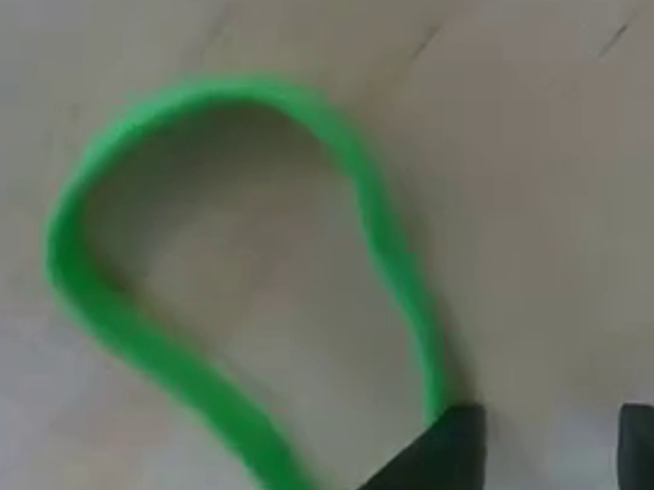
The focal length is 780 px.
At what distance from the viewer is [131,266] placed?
0.098m

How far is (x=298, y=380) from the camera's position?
0.104 meters

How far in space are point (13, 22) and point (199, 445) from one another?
0.055m

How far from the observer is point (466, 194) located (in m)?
0.093

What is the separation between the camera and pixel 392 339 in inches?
3.97

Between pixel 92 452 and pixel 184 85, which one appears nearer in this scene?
pixel 184 85

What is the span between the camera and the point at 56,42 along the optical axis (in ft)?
0.287

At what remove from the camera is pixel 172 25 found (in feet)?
0.283

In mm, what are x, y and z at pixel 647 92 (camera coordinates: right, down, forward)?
(37, -18, 87)

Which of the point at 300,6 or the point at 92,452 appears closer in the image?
the point at 300,6

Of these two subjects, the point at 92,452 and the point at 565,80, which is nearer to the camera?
the point at 565,80

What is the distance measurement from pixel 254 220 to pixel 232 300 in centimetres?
1.1

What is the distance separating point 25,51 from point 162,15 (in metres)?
0.014

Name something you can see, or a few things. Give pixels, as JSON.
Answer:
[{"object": "green rubber band", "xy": [232, 276]}]

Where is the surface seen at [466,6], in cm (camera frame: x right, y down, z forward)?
(1.5, -2.5, 8.4)

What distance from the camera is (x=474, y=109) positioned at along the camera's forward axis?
3.49 inches

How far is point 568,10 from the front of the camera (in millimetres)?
84

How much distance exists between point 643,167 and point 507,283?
0.022 meters
